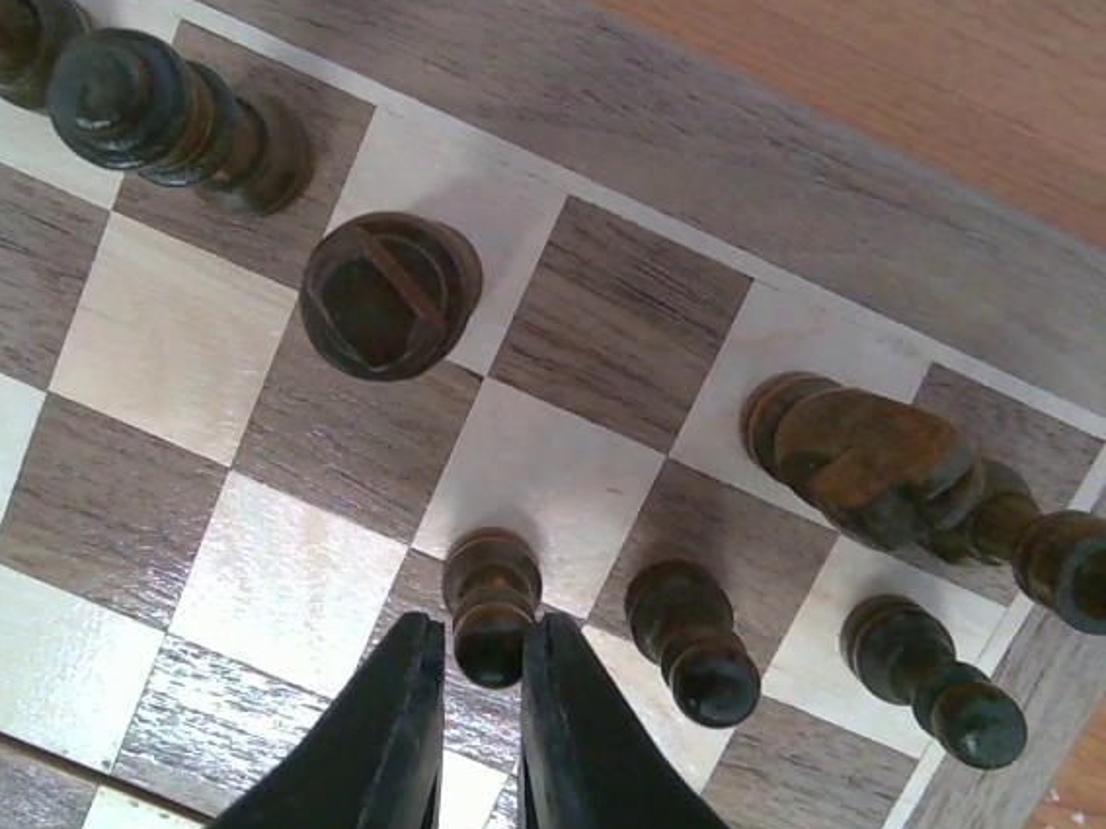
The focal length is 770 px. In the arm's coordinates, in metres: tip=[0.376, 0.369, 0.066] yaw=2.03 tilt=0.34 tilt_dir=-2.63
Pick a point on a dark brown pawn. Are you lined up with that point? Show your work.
Dark brown pawn: pixel (679, 611)
Going straight down, the gripper lands at: (492, 642)
Gap right in the image ≈ 0.026 m
Gap up in the image ≈ -0.003 m
Image right, in the arm's axes = (cos(yaw), sin(yaw)) = (cos(2.03), sin(2.03)) = (-0.443, 0.896)
Image up, in the arm's axes = (-sin(yaw), cos(yaw)) = (-0.896, -0.443)
Move = gap right × image right + gap up × image up = 0.026 × (-0.443, 0.896) + (-0.003) × (-0.896, -0.443) = (-0.009, 0.025) m
New position = tip + move = (0.376, 0.369) + (-0.009, 0.025) = (0.367, 0.394) m
Length of the move = √((-0.009)² + 0.025²) = 0.027 m
Lined up (within 0.02 m)? 0.027 ≥ 0.02, so no
